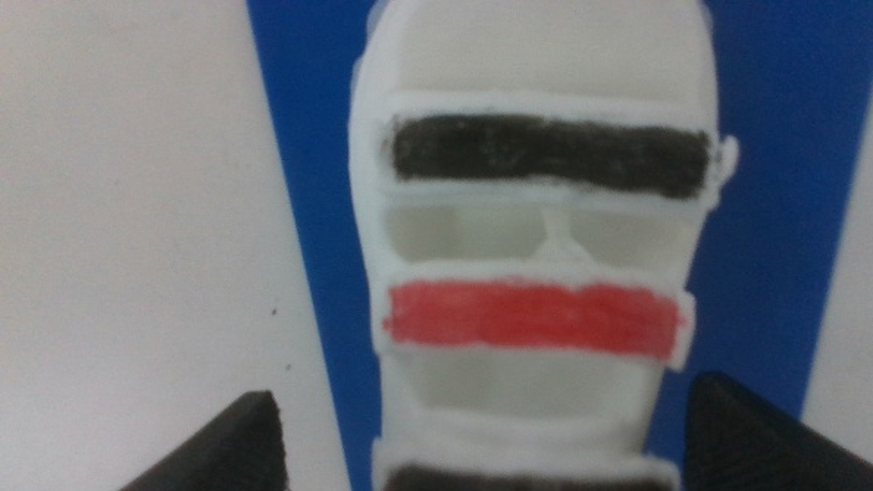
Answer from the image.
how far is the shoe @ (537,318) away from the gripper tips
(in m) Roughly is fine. 0.04 m
